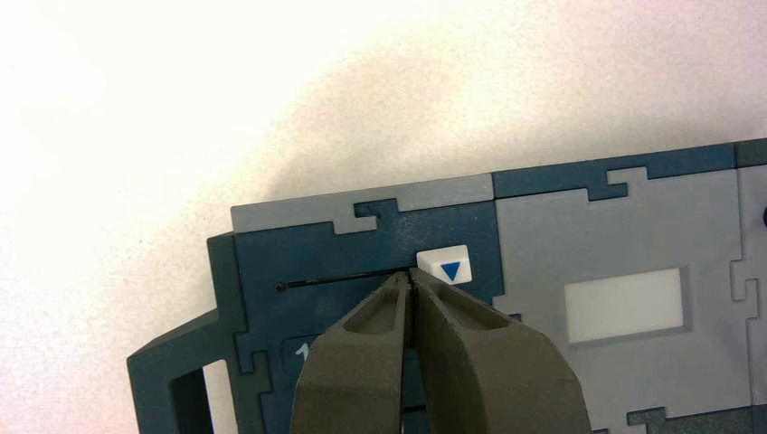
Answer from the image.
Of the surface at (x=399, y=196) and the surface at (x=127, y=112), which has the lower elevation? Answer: the surface at (x=127, y=112)
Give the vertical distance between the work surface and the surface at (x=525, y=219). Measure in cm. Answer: 8.7 centimetres
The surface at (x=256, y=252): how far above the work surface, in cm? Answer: 8.7 centimetres
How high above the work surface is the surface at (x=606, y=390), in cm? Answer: 8.7 centimetres
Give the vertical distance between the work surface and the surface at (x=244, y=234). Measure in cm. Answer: 8.7 centimetres
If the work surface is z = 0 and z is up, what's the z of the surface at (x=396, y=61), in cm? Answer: 0.0 centimetres
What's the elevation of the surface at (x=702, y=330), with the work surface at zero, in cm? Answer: 8.7 centimetres
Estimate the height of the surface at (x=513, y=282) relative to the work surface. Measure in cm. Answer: 8.7 centimetres
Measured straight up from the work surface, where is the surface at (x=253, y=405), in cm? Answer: 8.8 centimetres
